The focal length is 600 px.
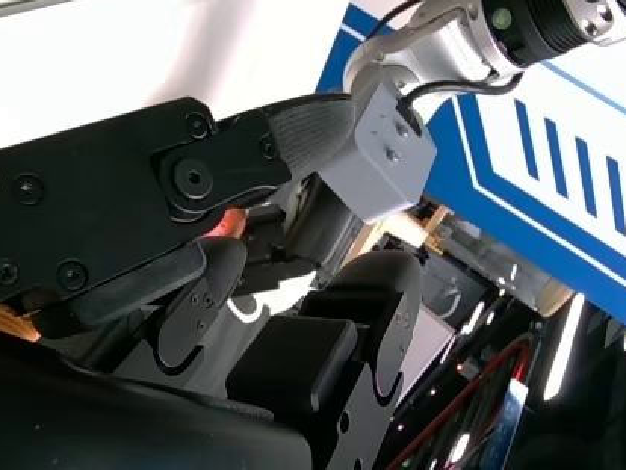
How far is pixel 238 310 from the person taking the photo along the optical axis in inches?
24.66

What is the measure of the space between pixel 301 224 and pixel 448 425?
4455 millimetres

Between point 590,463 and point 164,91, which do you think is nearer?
point 164,91

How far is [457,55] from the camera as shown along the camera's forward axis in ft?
1.18

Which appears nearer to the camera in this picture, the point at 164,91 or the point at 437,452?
the point at 164,91

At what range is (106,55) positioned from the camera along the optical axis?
328 millimetres

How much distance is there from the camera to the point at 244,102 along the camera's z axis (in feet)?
1.71

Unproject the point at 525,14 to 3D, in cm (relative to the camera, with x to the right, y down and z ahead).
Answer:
(11.6, -12.1, 33.5)

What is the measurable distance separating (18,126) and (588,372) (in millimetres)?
4288

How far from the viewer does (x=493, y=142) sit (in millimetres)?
1137

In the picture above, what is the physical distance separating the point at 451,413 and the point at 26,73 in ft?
15.16

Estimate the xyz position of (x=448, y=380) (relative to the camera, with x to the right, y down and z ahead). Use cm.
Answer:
(105.6, 113.6, 458.9)

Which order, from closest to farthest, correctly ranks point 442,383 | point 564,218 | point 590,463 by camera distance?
point 564,218 < point 590,463 < point 442,383

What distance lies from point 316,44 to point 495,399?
4.22 metres

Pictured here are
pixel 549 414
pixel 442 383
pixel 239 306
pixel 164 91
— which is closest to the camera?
pixel 164 91

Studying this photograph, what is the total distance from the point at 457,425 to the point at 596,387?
112.1cm

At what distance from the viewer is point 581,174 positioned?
1.08 meters

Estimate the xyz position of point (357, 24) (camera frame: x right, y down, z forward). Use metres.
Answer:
(0.087, -0.407, 1.192)

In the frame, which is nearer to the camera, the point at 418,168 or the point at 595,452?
the point at 418,168

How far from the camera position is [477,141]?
1.15 metres

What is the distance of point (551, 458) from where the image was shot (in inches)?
138.52

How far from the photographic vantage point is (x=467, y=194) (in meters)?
1.21
